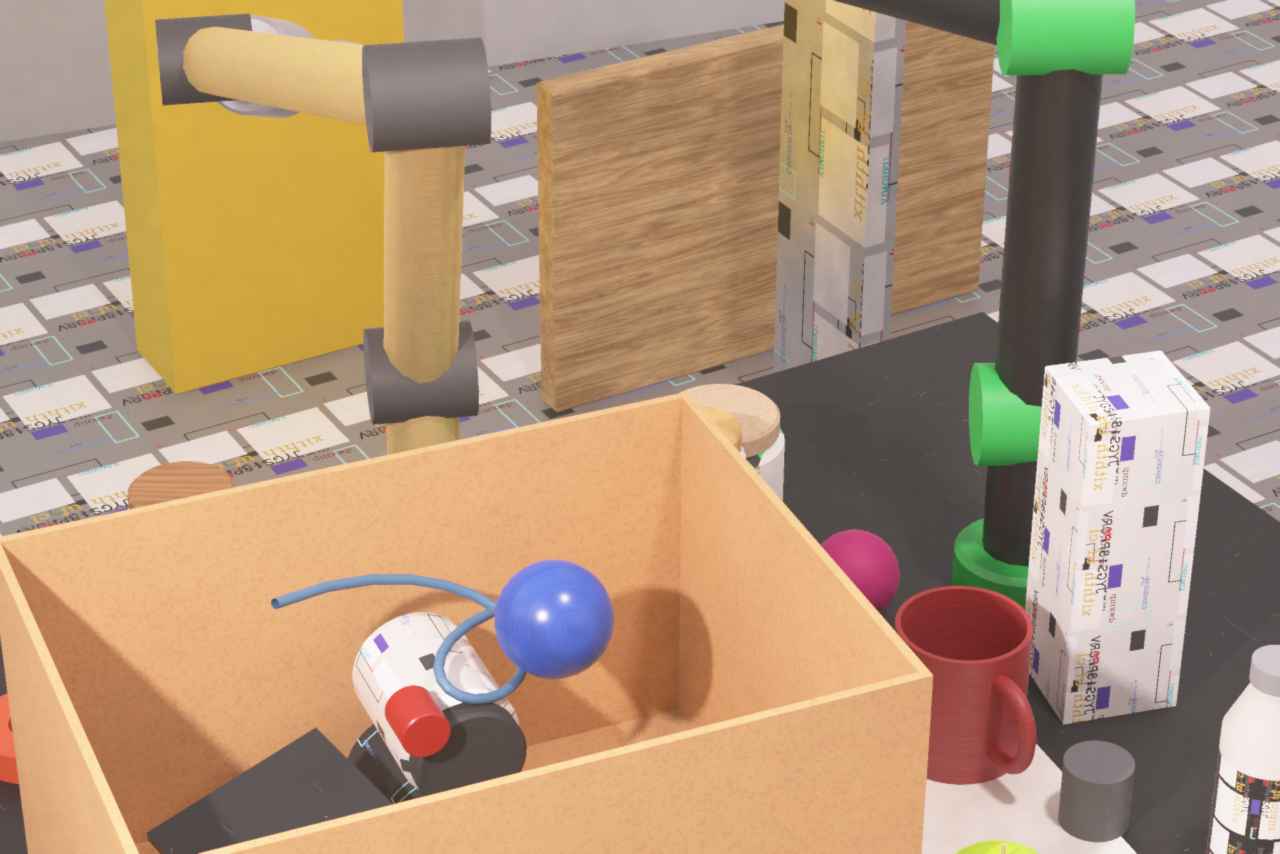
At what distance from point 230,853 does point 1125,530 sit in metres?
0.624

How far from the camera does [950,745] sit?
1760mm

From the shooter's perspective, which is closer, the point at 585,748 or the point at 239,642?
the point at 239,642

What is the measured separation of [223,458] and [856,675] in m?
2.156

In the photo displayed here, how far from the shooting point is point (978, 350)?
2220 millimetres

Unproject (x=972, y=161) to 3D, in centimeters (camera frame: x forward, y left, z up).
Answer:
(388.8, -42.5, 34.0)

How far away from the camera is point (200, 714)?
169.4cm

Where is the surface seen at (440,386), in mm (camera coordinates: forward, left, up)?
(1916, 126, 26)

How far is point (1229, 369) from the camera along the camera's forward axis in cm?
382.4

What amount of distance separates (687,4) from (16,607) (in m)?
3.257

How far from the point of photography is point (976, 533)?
6.377ft

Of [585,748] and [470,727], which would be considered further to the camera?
[585,748]

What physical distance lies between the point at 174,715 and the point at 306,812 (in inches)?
5.80

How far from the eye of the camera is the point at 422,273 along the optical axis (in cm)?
182.7

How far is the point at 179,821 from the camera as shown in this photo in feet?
5.162

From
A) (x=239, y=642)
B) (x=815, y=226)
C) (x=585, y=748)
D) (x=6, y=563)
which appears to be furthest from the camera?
(x=815, y=226)

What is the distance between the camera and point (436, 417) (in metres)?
1.936
